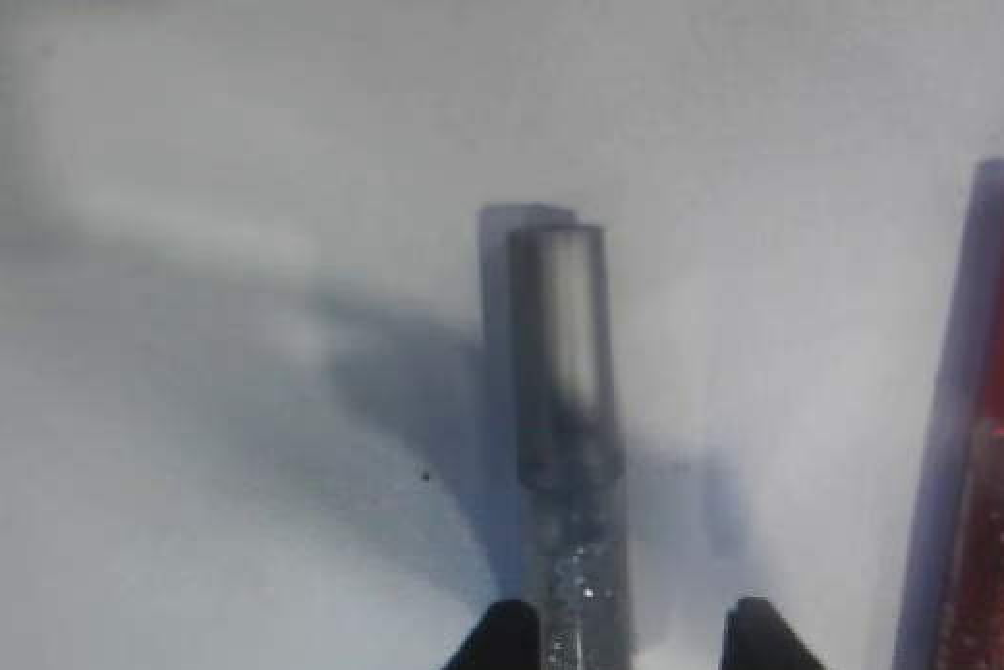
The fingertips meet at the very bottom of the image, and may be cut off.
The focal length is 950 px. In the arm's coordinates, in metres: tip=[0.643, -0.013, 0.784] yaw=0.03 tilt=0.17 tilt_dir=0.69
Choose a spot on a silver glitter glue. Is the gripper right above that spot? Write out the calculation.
Silver glitter glue: pixel (578, 566)
Going straight down, the gripper lands at: (623, 634)
Error right in the image ≈ -0.006 m
Error up in the image ≈ 0.010 m
Image right, in the arm's axes = (cos(yaw), sin(yaw)) = (cos(0.03), sin(0.03)) = (1.000, 0.030)
Image up, in the arm's axes = (-sin(yaw), cos(yaw)) = (-0.030, 1.000)
Move = error right * image right + error up * image up = -0.006 * (1.000, 0.030) + 0.010 * (-0.030, 1.000) = (-0.006, 0.010) m
Goal = tip + move = (0.643, -0.013) + (-0.006, 0.010) = (0.637, -0.003) m
Distance to move = sqrt((-0.006)^2 + 0.010^2) = 0.012 m
Lined up (within 0.02 m)? 0.012 < 0.02, so yes
